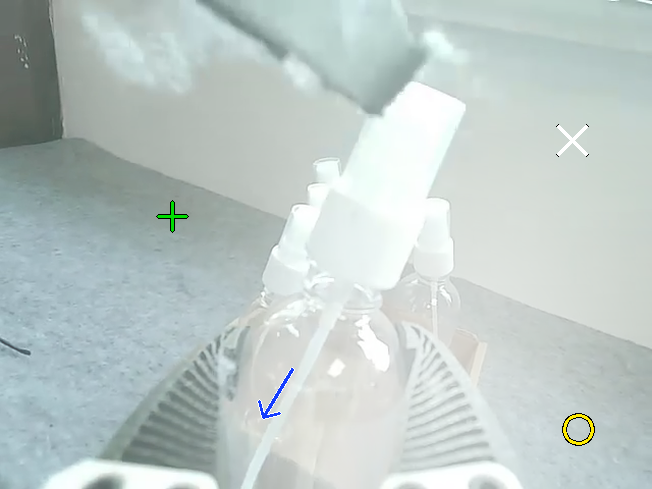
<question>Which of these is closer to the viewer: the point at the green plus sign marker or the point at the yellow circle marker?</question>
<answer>The point at the yellow circle marker</answer>
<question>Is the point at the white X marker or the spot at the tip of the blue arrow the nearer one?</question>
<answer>The spot at the tip of the blue arrow</answer>
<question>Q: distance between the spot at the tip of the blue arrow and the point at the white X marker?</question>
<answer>Roughly 38.6 centimeters</answer>
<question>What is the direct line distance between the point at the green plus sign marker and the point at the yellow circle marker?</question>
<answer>Roughly 43.4 centimeters</answer>
